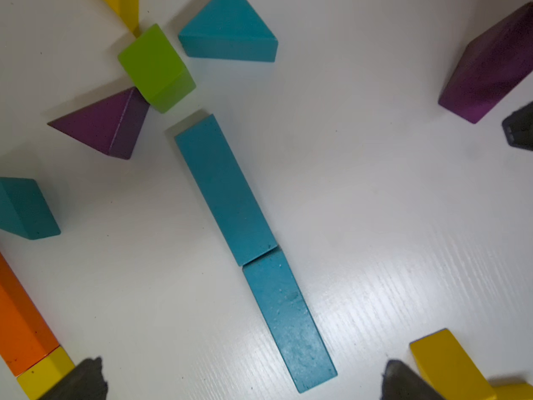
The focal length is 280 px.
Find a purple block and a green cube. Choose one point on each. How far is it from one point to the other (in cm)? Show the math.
Purple block: at (505, 53), depth ≈ 14.8 cm
Green cube: at (151, 60), depth ≈ 16.2 cm
Gap across the image ≈ 18.9 cm
Depth gap = 16.2 − 14.8 = 1.4 cm
Total distance = √(gap across the image² + depth gap²) = √(18.9² + 1.4²) = 19.0 cm
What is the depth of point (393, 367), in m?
0.089
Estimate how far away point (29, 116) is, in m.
0.198
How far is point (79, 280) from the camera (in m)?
0.206
